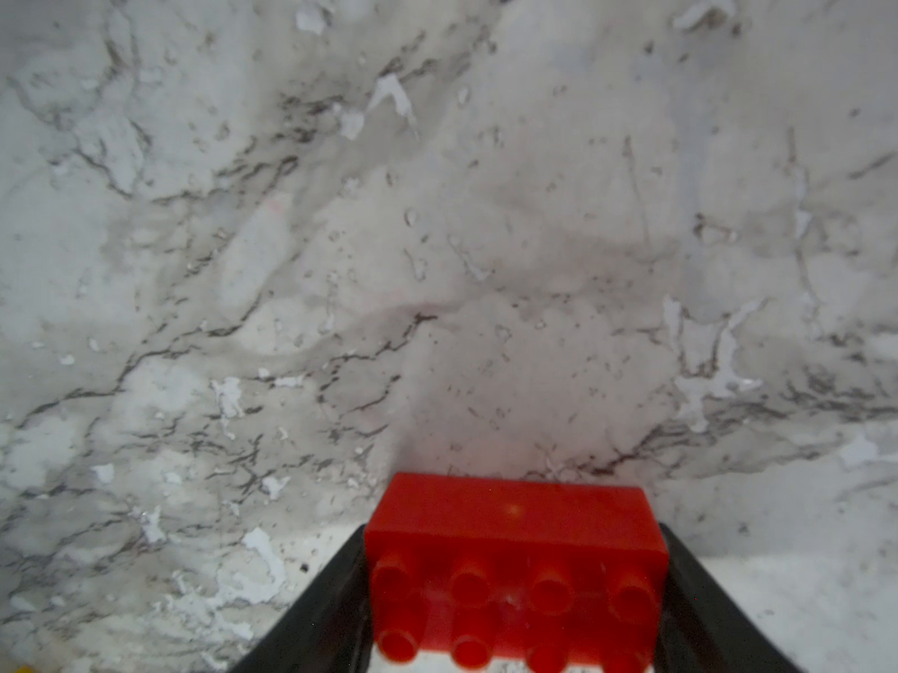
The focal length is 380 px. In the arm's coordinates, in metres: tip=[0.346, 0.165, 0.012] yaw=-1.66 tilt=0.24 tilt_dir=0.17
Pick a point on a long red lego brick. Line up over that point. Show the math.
Long red lego brick: at (514, 558)
Spot straight below the gripper: (503, 549)
Gap right in the picture ≈ 0.003 m
Gap up in the picture ≈ 0.010 m (measured in the arm's xy plane; from this camera angle, the point appears below the landing spot)
Picture right, in the arm's axes = (cos(yaw), sin(yaw)) = (cos(-1.66), sin(-1.66)) = (-0.089, -0.996)
Picture up, in the arm's axes = (-sin(yaw), cos(yaw)) = (0.996, -0.089)
Move = gap right × picture right + gap up × picture up = 0.003 × (-0.089, -0.996) + 0.010 × (0.996, -0.089) = (0.010, -0.004) m
Target = tip + move = (0.346, 0.165) + (0.010, -0.004) = (0.356, 0.161) m
Length of the move = √(0.010² + (-0.004)²) = 0.011 m
Lined up before moving (within 0.02 m)? 0.011 < 0.02, so yes
